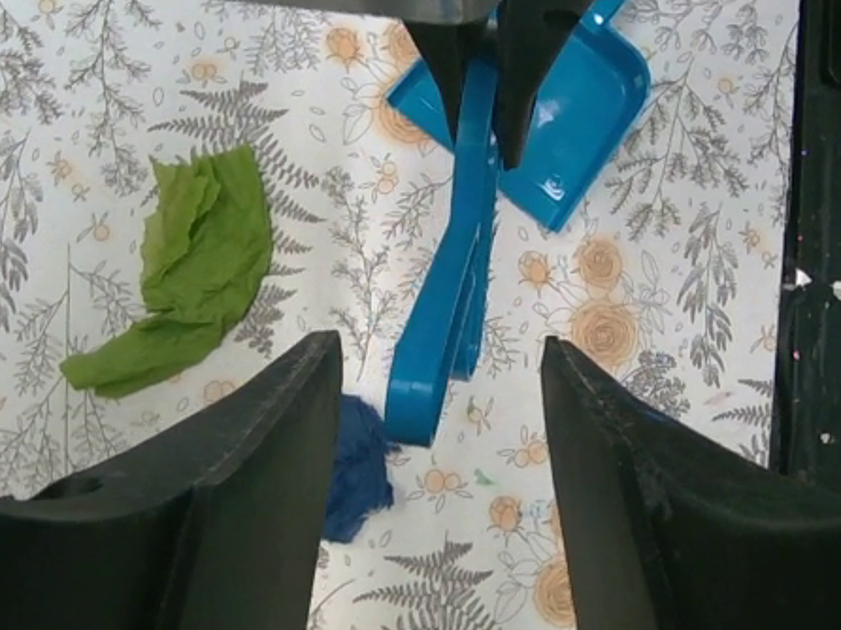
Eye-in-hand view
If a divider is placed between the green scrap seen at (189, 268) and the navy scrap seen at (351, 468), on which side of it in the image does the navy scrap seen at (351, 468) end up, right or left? right
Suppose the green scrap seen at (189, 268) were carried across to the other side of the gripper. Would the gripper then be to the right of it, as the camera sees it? no
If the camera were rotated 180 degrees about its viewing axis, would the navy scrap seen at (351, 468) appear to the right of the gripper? yes
